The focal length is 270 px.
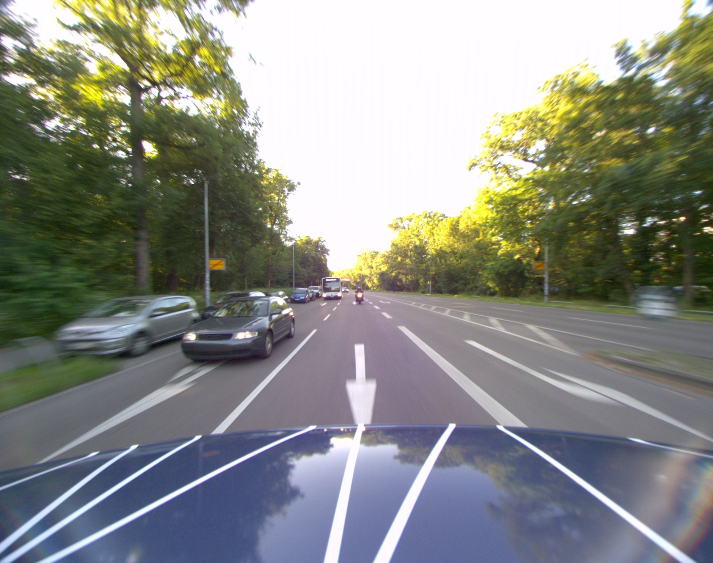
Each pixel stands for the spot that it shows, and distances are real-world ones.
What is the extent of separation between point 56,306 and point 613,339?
644 inches

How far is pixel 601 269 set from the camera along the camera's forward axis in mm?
20067

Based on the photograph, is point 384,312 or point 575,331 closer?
point 575,331

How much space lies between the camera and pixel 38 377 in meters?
5.27

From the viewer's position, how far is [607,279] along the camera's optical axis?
17654 mm

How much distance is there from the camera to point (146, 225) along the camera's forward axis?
614 inches

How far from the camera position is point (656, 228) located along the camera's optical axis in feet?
55.0

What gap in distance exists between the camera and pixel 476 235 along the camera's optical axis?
133 ft

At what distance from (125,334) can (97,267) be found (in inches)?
354

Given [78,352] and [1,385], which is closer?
[1,385]

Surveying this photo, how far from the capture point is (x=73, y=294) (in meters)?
9.04

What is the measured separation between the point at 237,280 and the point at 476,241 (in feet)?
119

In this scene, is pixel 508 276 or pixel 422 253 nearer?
pixel 508 276

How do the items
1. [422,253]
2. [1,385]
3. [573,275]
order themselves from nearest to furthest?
1. [1,385]
2. [573,275]
3. [422,253]

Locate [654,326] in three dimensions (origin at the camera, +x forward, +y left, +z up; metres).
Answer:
(4.67, -5.30, -0.80)

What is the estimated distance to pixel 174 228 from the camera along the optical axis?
18.5 meters

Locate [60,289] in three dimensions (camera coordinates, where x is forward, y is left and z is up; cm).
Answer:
(848, 906, -27)

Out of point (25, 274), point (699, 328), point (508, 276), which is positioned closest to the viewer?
point (25, 274)

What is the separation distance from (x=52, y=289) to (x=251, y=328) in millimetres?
7209

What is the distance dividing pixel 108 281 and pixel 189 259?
20.0 ft

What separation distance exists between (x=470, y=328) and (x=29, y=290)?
1421 cm

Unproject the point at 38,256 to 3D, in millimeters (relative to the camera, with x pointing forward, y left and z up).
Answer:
(9792, 11163, 859)

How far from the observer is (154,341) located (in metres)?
7.25
